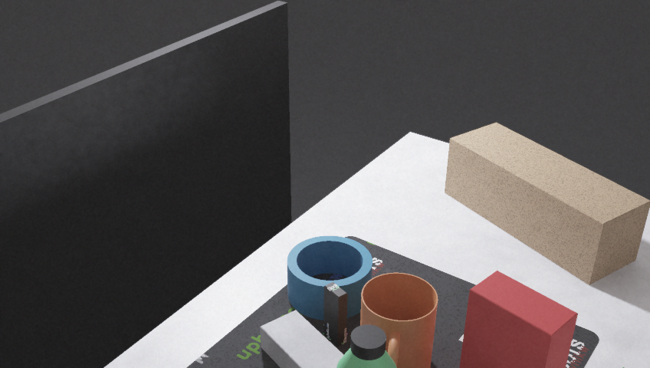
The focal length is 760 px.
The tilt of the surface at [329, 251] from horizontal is 90°.
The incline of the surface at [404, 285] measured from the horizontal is 90°.
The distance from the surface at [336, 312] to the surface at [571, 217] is 31 cm.
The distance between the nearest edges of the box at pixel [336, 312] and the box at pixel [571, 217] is 30 cm.
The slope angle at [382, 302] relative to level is 90°.
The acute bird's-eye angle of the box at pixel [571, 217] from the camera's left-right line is 56°.
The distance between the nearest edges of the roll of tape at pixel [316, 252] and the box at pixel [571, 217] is 22 cm.
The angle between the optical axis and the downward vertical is 59°.
